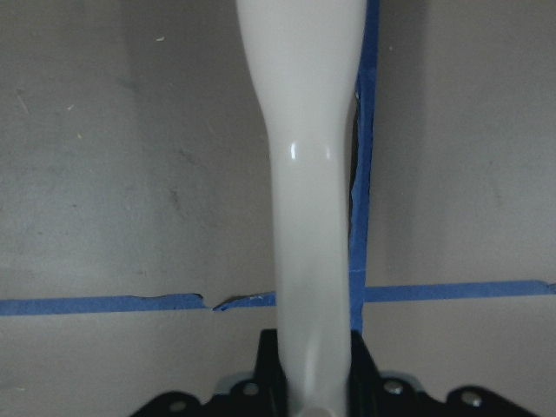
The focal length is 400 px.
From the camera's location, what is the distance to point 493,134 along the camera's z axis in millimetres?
194

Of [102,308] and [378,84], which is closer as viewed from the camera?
[378,84]

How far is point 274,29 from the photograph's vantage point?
0.379ft

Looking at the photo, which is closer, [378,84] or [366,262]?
[378,84]

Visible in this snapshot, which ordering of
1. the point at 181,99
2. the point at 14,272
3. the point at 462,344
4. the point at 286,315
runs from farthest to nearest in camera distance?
1. the point at 462,344
2. the point at 14,272
3. the point at 181,99
4. the point at 286,315

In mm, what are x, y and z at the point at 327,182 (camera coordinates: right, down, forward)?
(15, -8, 121)

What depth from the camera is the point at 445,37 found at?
0.18 meters

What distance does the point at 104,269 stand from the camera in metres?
0.21

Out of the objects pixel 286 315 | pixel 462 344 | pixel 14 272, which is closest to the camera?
pixel 286 315

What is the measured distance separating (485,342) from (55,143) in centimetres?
25.7

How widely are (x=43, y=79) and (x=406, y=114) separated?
0.545ft

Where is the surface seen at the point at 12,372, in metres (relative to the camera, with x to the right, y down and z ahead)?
(-0.156, 0.095, 0.234)

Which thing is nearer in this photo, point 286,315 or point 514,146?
point 286,315

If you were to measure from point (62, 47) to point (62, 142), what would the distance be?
0.139 ft

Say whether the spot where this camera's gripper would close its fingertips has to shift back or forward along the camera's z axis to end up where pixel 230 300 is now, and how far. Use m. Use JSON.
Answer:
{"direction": "forward", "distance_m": 0.061}

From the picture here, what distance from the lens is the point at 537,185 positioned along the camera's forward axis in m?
0.20

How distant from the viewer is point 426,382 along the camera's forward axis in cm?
24.7

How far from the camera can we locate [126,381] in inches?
9.41

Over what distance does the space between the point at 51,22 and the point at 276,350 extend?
0.539 ft

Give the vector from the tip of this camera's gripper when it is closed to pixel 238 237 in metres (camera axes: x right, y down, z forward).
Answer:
(-0.033, -0.044, 0.049)

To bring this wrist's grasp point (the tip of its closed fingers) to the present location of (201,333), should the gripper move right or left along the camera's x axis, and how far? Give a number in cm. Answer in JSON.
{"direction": "left", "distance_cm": 5.7}

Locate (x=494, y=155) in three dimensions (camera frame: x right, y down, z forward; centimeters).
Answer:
(10.6, -2.7, 19.8)

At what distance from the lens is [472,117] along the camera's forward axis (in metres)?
0.19

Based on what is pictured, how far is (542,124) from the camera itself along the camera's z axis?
19.3 centimetres

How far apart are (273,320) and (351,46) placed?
157 millimetres

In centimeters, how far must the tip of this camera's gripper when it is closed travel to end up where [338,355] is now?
3.7

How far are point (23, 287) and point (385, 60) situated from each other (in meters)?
0.22
